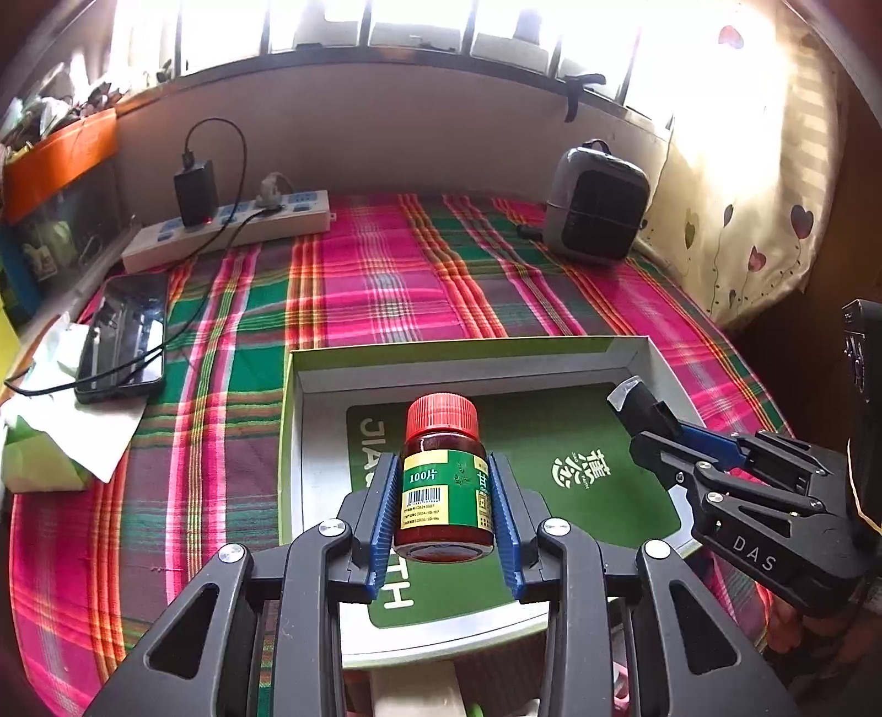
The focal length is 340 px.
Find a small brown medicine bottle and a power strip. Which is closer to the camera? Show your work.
Small brown medicine bottle: at (445, 524), depth ≈ 8.7 cm
Power strip: at (163, 242), depth ≈ 25.2 cm
Compare the depths: 8.7 < 25.2
Answer: small brown medicine bottle
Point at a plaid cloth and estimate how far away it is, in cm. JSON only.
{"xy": [408, 267], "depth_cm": 29.6}
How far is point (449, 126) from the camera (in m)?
0.385
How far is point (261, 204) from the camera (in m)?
0.305
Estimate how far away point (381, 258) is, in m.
0.300
